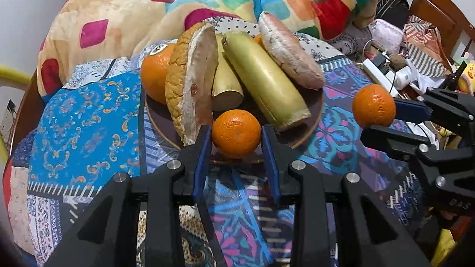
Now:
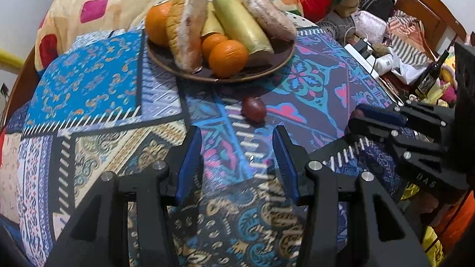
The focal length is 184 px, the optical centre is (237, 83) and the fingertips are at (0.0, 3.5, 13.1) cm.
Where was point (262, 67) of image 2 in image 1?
[291, 132]
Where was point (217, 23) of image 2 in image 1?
[232, 75]
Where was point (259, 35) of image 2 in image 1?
[292, 94]
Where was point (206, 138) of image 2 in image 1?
[224, 226]
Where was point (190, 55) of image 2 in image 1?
[199, 130]
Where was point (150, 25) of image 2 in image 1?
[147, 81]
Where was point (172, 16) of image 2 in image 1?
[171, 83]
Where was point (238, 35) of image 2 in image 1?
[264, 96]
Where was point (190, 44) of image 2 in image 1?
[197, 117]
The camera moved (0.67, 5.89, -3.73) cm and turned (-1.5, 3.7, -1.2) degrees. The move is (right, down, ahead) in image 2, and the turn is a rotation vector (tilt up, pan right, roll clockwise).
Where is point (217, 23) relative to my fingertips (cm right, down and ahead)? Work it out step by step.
Match in image 1: (232, 75)
Lens distortion: small
Without the rotation = (232, 75) rotated by (1.5, -3.7, 1.2) degrees = (220, 70)
Shift in y = 70 - 23 = 47 px
Pixels from centre = 70 - 83 = -13 px
Depth = (focal length * move down - pixels from centre * move ahead) / shift = (184 * 5.89 - (-13) * (-3.73)) / 47 = (1083.76 - 48.49) / 47 = 1035.27 / 47 = 22.0 cm
Right of the camera ~ -2.5 cm
Down from the camera ~ -7.5 cm
Offset = (right, down, depth) - fingertips = (-2.5, -7.5, 22.0) - (0.0, 3.5, 13.1) = (-2.5, -11.0, 8.9) cm
Would the fingertips close on that exact spot? no
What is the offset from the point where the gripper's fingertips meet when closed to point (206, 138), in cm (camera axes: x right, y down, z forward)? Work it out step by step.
Match in image 1: (224, 226)
Lens distortion: too large to triangulate
Depth by eye ~ 14.7 cm
Right of the camera ~ -2.6 cm
Down from the camera ~ 4.6 cm
Offset = (right, down, depth) - fingertips = (-2.6, 4.6, 14.7) - (0.0, 3.5, 13.1) = (-2.6, 1.1, 1.6) cm
Would the fingertips close on that exact spot? maybe
